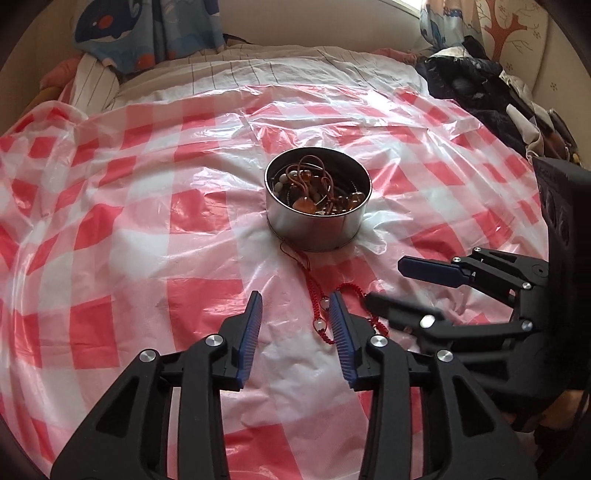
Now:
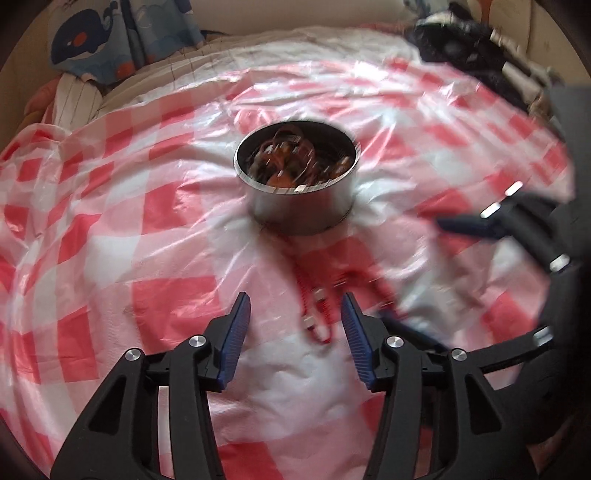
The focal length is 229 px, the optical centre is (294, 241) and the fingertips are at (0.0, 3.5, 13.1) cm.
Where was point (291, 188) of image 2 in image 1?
[313, 211]
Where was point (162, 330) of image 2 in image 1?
[195, 324]
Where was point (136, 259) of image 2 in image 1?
[168, 258]
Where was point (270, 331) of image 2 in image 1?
[289, 330]
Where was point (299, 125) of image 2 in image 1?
[321, 153]
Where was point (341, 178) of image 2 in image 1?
[356, 208]
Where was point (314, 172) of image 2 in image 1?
[333, 200]
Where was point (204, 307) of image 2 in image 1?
[233, 306]
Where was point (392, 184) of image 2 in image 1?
[394, 215]
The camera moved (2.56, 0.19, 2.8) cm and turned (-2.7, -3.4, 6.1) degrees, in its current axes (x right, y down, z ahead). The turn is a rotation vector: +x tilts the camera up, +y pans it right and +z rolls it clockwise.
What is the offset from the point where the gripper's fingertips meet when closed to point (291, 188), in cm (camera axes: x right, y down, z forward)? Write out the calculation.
Same point in image 1: (313, 211)
Lens distortion: small
With the camera's turn undone = (313, 211) rotated by (2.7, 3.4, -6.1) degrees = (323, 197)
Parallax in x = 323 − 291 = 32 px
Pixels from centre = 323 − 294 = 29 px
Depth = (focal length × move right − pixels from centre × move ahead) / parallax = (229 × 2.56 − 29 × 2.8) / 32 = (586.24 − 81.2) / 32 = 505.04 / 32 = 15.8 cm
Right of the camera = (x − centre x) × depth / focal length = (291 − 294) × 15.8 / 229 = -0.2 cm
Down from the camera = (y − centre y) × depth / focal length = (188 − 241) × 15.8 / 229 = -3.7 cm
From the fingertips = (right, down, depth) − fingertips = (-0.2, -3.7, 15.8) − (0.0, 3.5, 13.1) = (-0.2, -7.2, 2.7) cm
Between the fingers? no
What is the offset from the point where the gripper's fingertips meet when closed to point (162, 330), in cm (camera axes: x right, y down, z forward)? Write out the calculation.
Same point in image 1: (195, 324)
Lens distortion: too large to triangulate
Estimated depth ≈ 11.1 cm
Right of the camera ≈ -7.7 cm
Down from the camera ≈ 5.3 cm
From the fingertips = (right, down, depth) − fingertips = (-7.7, 5.3, 11.1) − (0.0, 3.5, 13.1) = (-7.7, 1.8, -2.0) cm
Between the fingers? no
